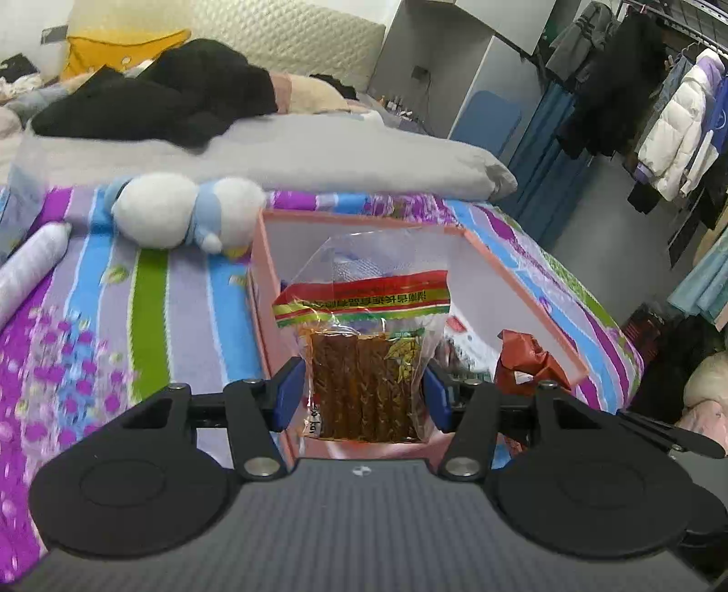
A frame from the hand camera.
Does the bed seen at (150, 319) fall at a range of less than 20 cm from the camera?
No.
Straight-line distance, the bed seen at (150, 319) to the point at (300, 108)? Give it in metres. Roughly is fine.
0.96 m.
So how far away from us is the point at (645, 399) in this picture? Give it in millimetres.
1164 mm.
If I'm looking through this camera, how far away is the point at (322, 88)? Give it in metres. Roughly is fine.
1.10 m.
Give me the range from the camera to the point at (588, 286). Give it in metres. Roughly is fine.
2.04 m.
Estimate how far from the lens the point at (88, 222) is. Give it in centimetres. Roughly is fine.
39 cm.
